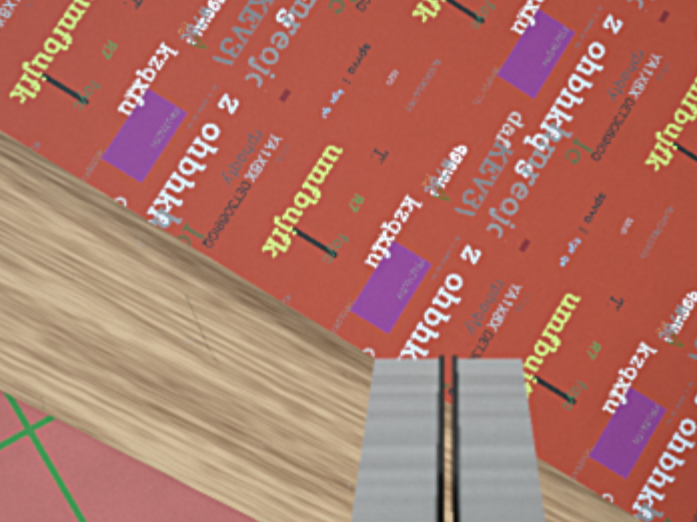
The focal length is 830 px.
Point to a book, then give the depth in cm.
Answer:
(503, 111), 21.0 cm

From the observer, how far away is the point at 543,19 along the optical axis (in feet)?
0.69

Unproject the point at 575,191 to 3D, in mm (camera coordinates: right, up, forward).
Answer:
(58, 18, 207)

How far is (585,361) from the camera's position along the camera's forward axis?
20.3cm

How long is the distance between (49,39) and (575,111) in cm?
13.0

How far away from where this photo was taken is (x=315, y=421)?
0.723 ft

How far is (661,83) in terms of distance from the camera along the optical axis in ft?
0.68

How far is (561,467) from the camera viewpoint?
201mm

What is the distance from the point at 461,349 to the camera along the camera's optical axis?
205mm

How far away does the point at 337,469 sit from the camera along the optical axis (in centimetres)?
21.9

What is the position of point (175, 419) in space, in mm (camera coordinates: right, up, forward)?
(-44, -41, 222)

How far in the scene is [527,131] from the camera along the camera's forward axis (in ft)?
0.69
